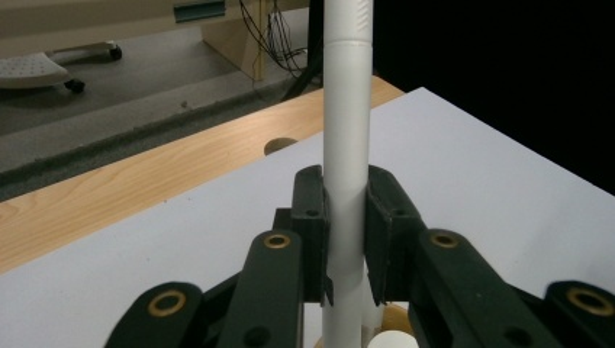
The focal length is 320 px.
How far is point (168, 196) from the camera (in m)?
0.314
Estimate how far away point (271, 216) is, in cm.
28.4
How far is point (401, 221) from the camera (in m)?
0.075
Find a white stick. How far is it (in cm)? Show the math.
Pixel: (340, 28)
Edges: (324, 173), (366, 173)
Size in the image = 366 − 324 = 42 px
Real size ≈ 1.2 cm
Depth = focal length × real size ÷ size in the image = 320 × 1.2 ÷ 42 = 9.1 cm
